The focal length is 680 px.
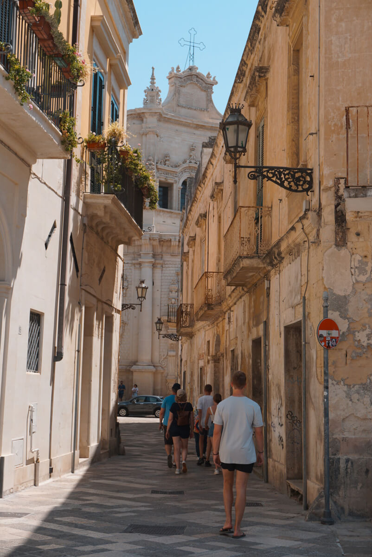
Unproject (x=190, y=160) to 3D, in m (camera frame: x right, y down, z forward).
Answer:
(0.30, -7.30, 42.50)

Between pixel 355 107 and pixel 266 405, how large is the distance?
18.0 ft

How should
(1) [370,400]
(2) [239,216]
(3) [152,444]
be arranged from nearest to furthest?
(1) [370,400]
(2) [239,216]
(3) [152,444]

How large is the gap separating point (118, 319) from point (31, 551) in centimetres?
1135

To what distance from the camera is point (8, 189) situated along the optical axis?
904 cm

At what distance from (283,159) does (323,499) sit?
17.3 feet

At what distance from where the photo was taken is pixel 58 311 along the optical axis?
11266mm

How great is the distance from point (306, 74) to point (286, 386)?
4.47m

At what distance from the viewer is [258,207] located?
11.8m

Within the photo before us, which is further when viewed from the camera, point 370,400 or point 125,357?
point 125,357

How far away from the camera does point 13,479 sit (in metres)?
8.96

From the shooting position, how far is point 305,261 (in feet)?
29.5

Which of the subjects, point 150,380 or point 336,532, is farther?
point 150,380

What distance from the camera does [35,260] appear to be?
33.2 feet

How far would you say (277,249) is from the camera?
1068 centimetres

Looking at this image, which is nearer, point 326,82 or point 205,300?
point 326,82

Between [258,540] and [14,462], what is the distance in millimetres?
3952

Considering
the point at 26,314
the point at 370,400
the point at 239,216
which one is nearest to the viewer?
the point at 370,400

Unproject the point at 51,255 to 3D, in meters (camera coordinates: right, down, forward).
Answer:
(-2.15, -0.36, 10.90)

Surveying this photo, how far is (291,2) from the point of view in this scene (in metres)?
9.95

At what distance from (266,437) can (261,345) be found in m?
1.85

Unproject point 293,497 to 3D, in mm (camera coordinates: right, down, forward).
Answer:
(1465, 2989, 9336)

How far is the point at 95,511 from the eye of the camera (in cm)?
790
